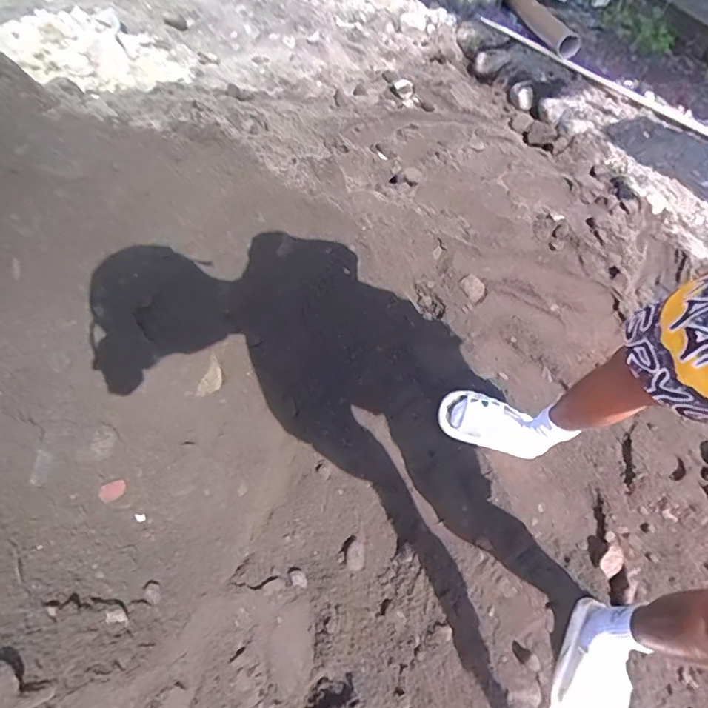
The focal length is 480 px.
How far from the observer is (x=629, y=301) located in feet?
5.02

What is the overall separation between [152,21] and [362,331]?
1.69 meters

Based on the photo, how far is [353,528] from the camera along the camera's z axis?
922 millimetres

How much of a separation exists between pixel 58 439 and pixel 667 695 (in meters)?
1.12

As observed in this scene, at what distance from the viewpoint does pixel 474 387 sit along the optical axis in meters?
1.17

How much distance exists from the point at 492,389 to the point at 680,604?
0.58m

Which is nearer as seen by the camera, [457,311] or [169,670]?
[169,670]

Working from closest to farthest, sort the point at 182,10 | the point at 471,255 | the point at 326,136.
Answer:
the point at 471,255, the point at 326,136, the point at 182,10

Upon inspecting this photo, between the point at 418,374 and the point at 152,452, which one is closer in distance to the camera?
the point at 152,452

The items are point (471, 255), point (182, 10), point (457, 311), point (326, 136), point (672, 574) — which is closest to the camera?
point (672, 574)

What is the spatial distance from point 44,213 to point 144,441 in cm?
34.0

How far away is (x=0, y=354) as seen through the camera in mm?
604

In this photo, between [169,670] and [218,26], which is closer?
[169,670]

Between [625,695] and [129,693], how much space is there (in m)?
0.80

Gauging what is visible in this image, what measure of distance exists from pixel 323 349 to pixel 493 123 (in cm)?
161.7

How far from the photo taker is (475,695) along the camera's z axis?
0.80 meters

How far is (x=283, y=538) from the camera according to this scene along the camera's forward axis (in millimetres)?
845

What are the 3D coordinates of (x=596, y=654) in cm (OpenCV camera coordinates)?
(42.5, 52.6, 83.2)

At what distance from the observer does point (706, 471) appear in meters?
1.23

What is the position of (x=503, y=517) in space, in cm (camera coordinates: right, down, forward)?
(31.9, 34.9, 101.6)

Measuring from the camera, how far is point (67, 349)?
649 mm

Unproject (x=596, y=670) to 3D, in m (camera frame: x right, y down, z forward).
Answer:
(0.421, 0.550, 0.826)

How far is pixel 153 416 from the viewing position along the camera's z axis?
0.71m
